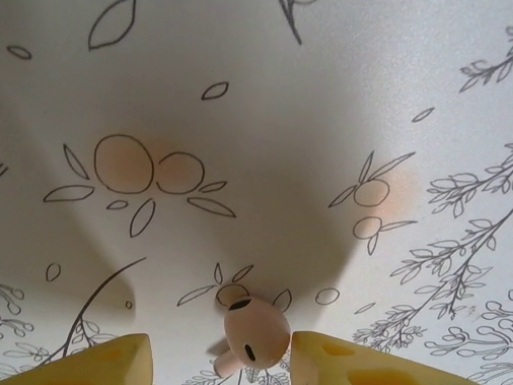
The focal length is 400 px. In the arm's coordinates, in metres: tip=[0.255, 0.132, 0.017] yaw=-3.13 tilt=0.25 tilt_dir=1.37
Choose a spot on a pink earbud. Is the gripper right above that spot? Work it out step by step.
Pink earbud: pixel (258, 330)
Where the gripper would land: (222, 340)
Gap right in the image ≈ 0.008 m
Gap up in the image ≈ 0.008 m
Image right, in the arm's axes = (cos(yaw), sin(yaw)) = (cos(-3.13), sin(-3.13)) = (-1.000, -0.012)
Image up, in the arm's axes = (-sin(yaw), cos(yaw)) = (0.012, -1.000)
Move = gap right × image right + gap up × image up = 0.008 × (-1.000, -0.012) + 0.008 × (0.012, -1.000) = (-0.008, -0.008) m
New position = tip + move = (0.255, 0.132) + (-0.008, -0.008) = (0.247, 0.124) m
Distance to move = √((-0.008)² + (-0.008)²) = 0.011 m
Lined up (within 0.02 m)? 0.011 < 0.02, so yes
